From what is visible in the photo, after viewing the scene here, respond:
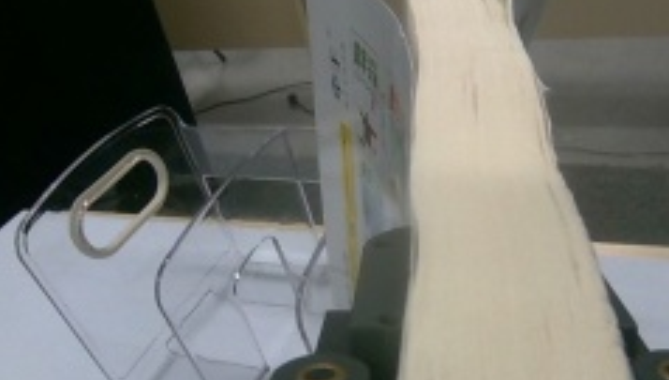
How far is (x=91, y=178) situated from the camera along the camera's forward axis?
0.374 meters

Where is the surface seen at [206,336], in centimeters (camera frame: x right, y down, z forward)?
(-8.5, 10.0, 42.2)

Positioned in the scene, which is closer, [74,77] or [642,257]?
[642,257]

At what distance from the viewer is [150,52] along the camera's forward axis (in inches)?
58.07

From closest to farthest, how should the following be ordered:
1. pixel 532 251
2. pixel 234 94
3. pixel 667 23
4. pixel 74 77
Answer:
pixel 532 251 → pixel 667 23 → pixel 74 77 → pixel 234 94

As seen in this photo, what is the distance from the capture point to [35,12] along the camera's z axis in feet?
4.900

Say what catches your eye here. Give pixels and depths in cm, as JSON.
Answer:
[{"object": "rack", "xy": [170, 277], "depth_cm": 31.3}]

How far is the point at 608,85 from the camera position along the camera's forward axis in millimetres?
1919

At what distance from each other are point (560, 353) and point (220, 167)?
38.7 cm

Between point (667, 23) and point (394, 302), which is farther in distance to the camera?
point (667, 23)

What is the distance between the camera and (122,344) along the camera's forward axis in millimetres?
391

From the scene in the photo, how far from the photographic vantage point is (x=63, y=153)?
1725 mm

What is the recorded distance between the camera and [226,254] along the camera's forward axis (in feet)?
1.192

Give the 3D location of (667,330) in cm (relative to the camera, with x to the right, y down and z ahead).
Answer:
(20.1, 8.5, 34.3)

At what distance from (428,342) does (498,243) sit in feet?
0.061

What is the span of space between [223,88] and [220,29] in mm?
644

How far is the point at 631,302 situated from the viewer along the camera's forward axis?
0.367 metres

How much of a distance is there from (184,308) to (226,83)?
7.508 ft
